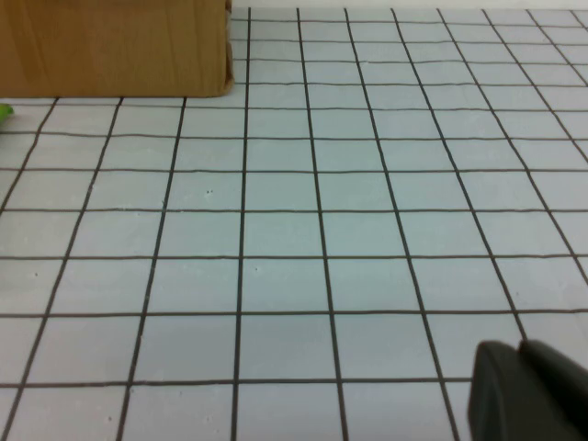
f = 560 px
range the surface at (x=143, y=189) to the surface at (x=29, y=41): 14.2 centimeters
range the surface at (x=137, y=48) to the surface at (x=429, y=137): 22.1 centimeters
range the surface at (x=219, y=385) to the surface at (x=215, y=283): 6.2 centimeters
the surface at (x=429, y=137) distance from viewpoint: 41.5 centimeters
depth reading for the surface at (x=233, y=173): 37.3 centimeters
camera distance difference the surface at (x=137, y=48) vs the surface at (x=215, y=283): 9.7 centimeters
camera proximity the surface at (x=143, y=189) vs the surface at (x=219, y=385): The surface at (x=219, y=385)
